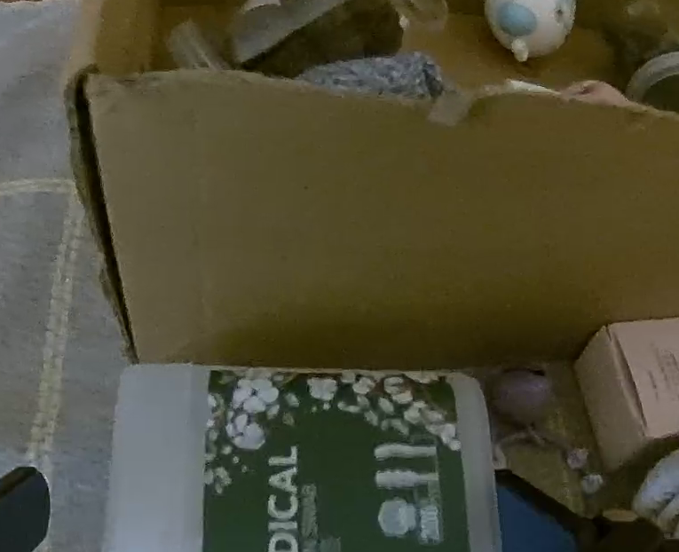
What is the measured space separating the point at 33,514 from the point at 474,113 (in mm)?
110

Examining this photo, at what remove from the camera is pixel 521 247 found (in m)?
0.15

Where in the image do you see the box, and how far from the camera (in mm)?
(493, 219), 136 mm

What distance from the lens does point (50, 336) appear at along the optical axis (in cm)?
18.3

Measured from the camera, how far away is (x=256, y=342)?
0.548 feet

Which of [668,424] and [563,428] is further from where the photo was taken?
[563,428]

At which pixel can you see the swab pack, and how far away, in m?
(303, 503), 0.119 m

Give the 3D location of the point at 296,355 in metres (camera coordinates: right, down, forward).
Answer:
(-0.011, 0.021, 0.175)

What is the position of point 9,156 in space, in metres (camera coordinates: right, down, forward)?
(-0.122, -0.047, 0.224)

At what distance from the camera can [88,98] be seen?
0.331ft

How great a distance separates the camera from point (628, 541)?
0.09 meters

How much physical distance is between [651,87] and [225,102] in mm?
229

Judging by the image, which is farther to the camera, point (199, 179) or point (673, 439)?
point (673, 439)

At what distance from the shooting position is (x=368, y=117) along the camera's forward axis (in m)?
0.11

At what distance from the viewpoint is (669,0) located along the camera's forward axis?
0.32m

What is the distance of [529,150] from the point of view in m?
0.12

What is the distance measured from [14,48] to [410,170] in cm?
23.2

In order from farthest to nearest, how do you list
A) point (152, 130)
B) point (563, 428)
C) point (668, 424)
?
1. point (563, 428)
2. point (668, 424)
3. point (152, 130)

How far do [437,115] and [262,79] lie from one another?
3.0cm
